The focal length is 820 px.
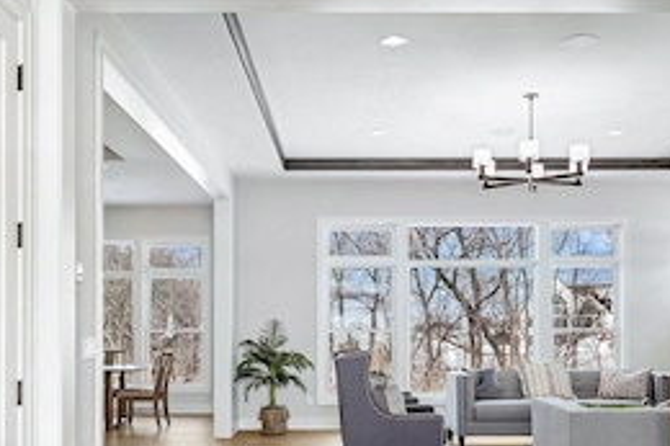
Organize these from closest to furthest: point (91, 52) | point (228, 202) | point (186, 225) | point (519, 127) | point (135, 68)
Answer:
1. point (91, 52)
2. point (135, 68)
3. point (519, 127)
4. point (228, 202)
5. point (186, 225)

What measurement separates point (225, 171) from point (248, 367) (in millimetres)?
2177

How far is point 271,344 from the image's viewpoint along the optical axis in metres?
9.22

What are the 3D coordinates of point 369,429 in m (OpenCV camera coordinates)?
(0.24, 1.44, 5.53)

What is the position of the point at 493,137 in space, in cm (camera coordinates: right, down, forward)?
(151, -78, 789)

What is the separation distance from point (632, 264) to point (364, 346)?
128 inches

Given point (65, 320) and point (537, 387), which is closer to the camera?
point (65, 320)

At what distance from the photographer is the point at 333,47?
213 inches

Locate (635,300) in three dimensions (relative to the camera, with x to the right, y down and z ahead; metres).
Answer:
(3.50, 0.92, 9.40)

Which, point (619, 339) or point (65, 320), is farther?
point (619, 339)

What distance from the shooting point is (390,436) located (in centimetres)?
554

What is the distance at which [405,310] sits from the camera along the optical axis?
9.53 metres

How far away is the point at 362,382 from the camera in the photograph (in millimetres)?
5612

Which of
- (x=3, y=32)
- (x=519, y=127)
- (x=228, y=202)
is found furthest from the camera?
(x=228, y=202)

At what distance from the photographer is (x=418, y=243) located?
31.5 feet

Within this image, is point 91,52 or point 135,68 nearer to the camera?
point 91,52

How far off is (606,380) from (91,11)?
6.22 meters

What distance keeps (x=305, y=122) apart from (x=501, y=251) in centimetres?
336

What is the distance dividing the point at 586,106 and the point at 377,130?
1849 mm

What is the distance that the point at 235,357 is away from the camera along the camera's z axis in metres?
9.10

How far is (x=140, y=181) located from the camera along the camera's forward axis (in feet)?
30.0

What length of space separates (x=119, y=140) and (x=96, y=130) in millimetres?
3259

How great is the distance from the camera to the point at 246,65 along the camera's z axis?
18.3 feet
